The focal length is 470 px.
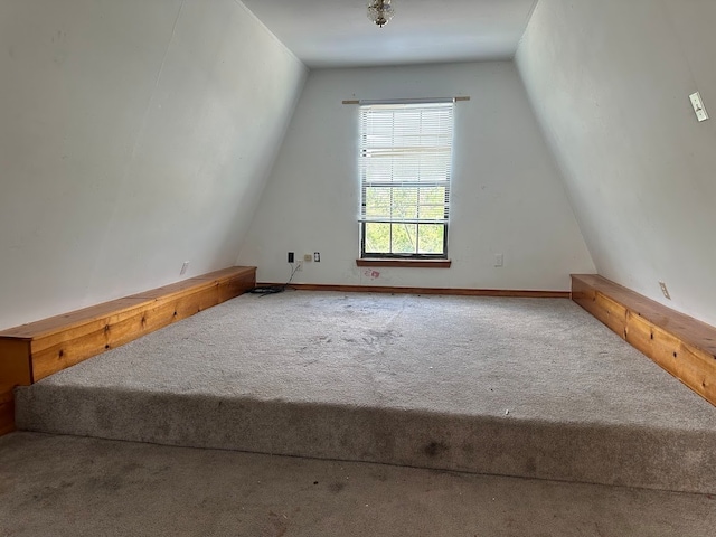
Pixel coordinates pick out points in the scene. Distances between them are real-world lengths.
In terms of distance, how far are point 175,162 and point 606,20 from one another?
2486 mm

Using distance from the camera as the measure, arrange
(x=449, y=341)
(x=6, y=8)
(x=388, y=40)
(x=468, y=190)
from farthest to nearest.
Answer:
(x=468, y=190), (x=388, y=40), (x=449, y=341), (x=6, y=8)

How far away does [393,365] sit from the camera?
97.4 inches

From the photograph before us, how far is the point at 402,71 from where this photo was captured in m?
4.29

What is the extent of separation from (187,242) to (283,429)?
215cm

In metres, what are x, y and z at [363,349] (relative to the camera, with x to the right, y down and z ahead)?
(0.03, 0.48, 2.77)

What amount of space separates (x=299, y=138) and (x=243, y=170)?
82 cm

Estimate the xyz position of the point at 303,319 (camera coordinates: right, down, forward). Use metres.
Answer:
(-0.40, 0.38, 3.52)

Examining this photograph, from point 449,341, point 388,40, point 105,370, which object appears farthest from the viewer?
point 388,40

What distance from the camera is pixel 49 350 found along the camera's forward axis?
224 cm

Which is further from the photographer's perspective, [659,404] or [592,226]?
[592,226]

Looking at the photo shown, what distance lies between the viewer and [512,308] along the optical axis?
395 cm

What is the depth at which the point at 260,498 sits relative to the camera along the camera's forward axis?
1664 millimetres

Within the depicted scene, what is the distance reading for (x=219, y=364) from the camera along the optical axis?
246cm

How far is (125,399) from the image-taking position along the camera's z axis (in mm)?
2076

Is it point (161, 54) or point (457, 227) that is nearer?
point (161, 54)

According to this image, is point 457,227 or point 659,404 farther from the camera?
point 457,227

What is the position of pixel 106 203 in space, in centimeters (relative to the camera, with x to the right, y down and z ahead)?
(-135, -35, 254)

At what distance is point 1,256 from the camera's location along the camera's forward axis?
203 centimetres

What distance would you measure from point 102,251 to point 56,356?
68cm

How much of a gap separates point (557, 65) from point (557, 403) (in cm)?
220

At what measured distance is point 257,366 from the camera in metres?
2.44

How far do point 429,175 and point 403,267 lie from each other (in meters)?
0.91
